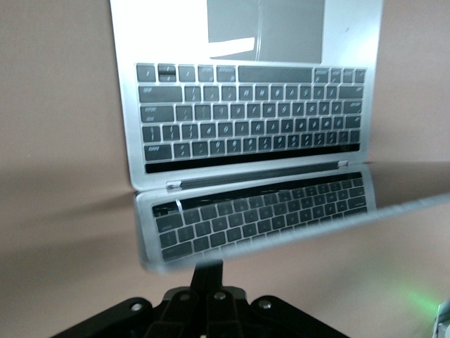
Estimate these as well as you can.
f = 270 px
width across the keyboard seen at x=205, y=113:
9.8 centimetres
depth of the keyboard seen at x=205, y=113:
27.0 centimetres
